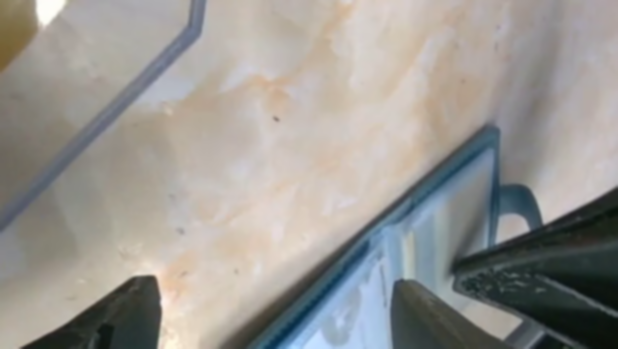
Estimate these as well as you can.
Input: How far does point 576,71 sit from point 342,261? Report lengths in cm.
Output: 17.0
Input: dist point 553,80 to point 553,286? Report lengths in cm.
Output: 10.1
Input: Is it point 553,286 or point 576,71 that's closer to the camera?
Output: point 553,286
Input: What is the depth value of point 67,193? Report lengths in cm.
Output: 14.5
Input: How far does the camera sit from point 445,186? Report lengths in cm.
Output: 25.8
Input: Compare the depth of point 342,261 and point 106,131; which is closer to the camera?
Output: point 106,131
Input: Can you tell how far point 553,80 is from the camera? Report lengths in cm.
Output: 30.6
